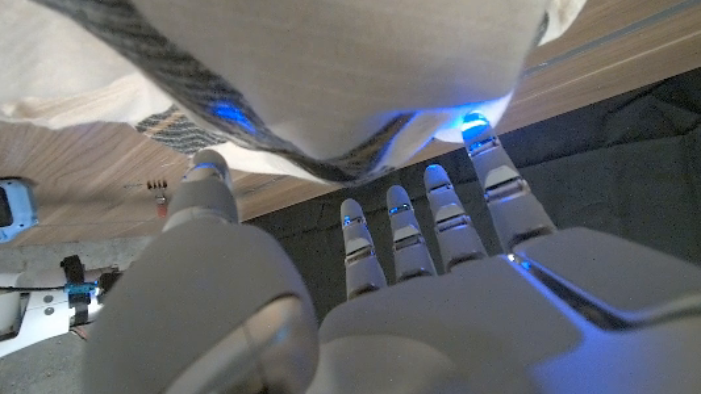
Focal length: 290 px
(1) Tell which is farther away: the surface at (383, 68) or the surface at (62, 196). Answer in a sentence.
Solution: Of the pair the surface at (383, 68) and the surface at (62, 196), the one farther out is the surface at (62, 196).
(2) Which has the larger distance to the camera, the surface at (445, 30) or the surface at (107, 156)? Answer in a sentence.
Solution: Of the surface at (445, 30) and the surface at (107, 156), the camera is farther from the surface at (107, 156).
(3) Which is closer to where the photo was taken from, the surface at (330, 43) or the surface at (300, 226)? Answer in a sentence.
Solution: Checking the surface at (330, 43) against the surface at (300, 226), the one with less depth is the surface at (330, 43).
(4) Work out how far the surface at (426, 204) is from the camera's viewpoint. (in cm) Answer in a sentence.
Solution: From the look of it, the surface at (426, 204) is 75.4 cm from the camera.
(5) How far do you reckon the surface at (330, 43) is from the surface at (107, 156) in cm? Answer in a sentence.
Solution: The vector from the surface at (330, 43) to the surface at (107, 156) has a length of 35.6 cm.
